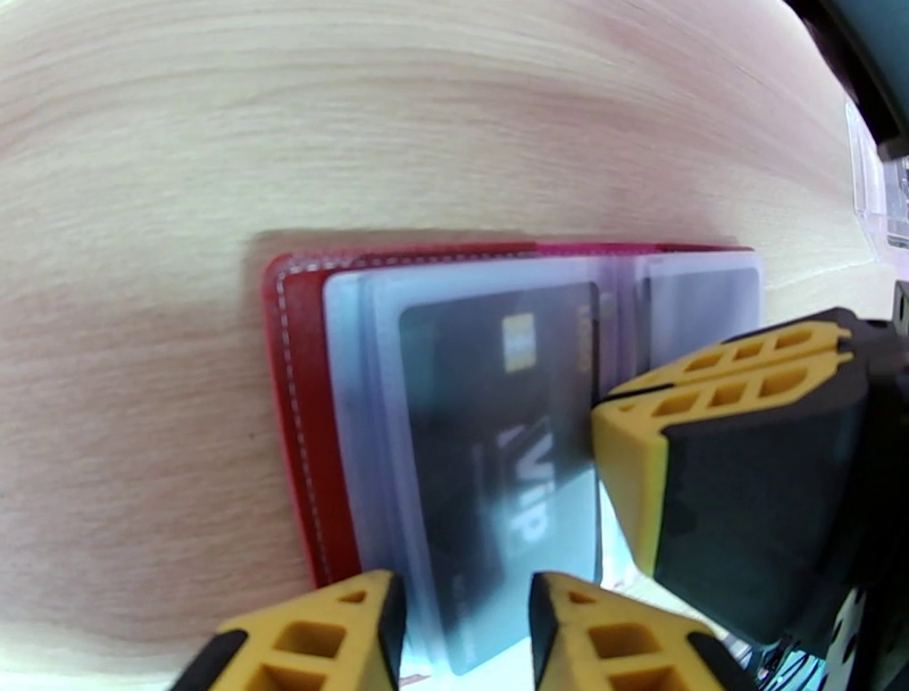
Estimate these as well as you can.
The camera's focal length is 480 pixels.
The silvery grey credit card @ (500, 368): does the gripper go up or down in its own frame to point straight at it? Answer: up
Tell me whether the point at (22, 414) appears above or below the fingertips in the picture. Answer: above
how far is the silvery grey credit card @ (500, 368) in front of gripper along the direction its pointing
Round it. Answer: 1 inch
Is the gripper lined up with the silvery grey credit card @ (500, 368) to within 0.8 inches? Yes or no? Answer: no
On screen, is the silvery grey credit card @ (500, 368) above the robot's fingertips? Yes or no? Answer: yes
